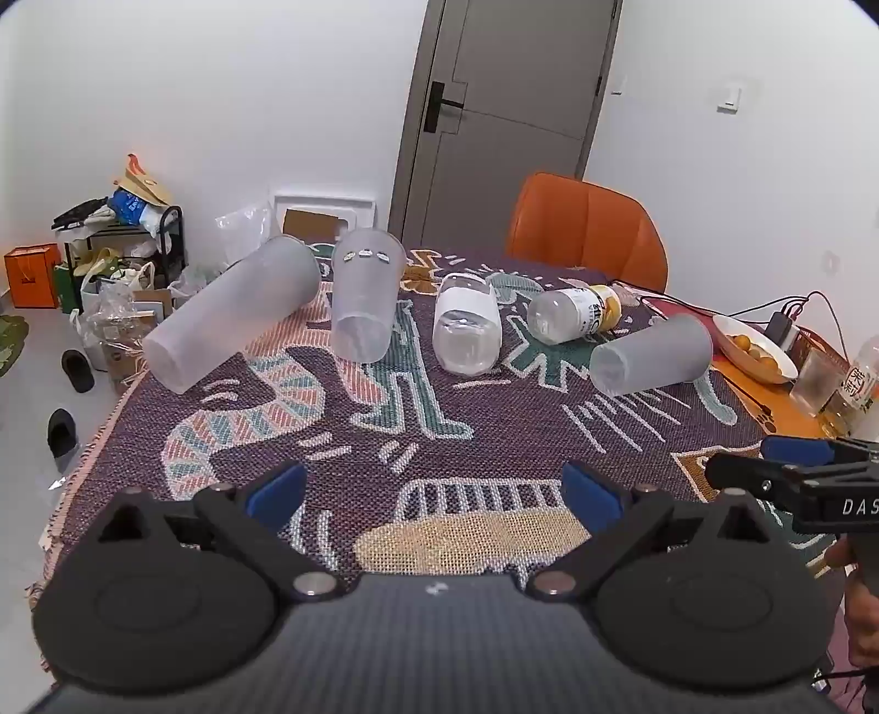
> For a two-finger grasp, how wide is the yellow-labelled bottle?
A: 6.0 centimetres B: 10.3 centimetres
A
> Could you figure out which of the yellow-labelled bottle and the white label is farther away?
A: the white label B: the yellow-labelled bottle
B
> From this vantage point, how far off is the orange chair?
A: 96.7 centimetres B: 195.3 centimetres
A
